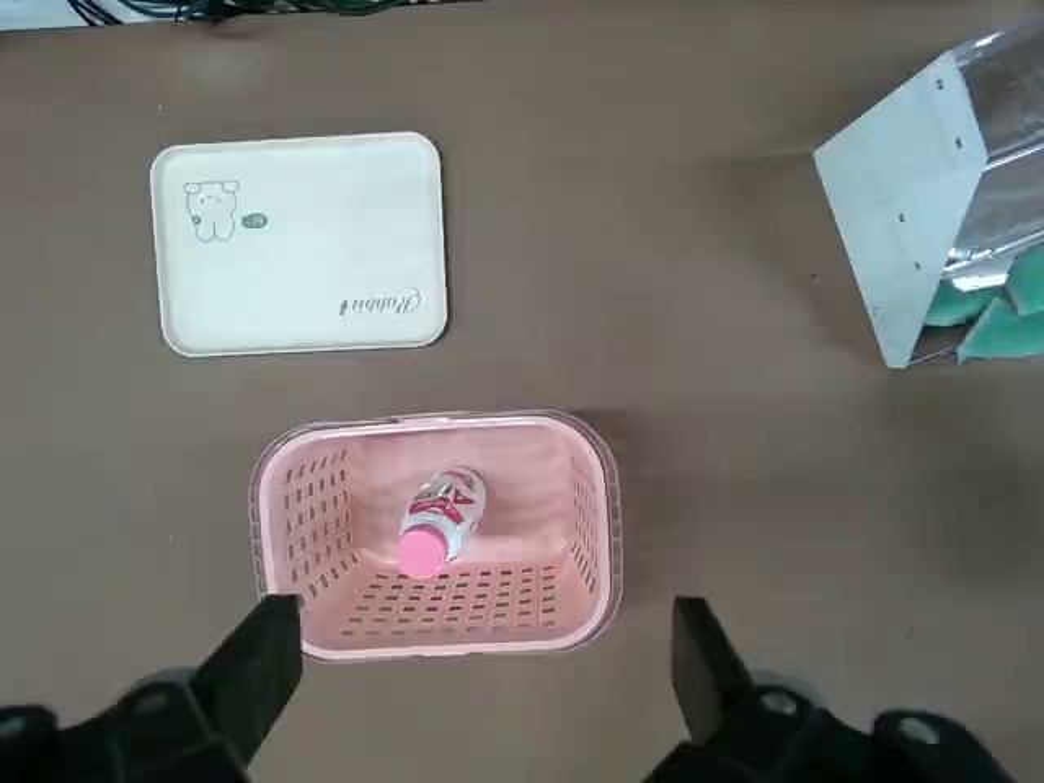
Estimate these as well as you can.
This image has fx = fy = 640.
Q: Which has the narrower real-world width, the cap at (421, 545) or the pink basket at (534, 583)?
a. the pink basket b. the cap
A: b
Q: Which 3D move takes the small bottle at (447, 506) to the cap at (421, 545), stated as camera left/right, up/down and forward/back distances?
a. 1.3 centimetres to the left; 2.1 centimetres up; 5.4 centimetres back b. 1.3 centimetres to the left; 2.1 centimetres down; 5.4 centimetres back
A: b
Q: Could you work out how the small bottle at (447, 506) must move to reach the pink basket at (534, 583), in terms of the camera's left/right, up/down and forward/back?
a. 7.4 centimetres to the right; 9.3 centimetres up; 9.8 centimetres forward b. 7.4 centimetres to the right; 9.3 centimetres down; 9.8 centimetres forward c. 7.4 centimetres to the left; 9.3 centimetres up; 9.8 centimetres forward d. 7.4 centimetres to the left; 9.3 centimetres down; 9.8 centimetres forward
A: b
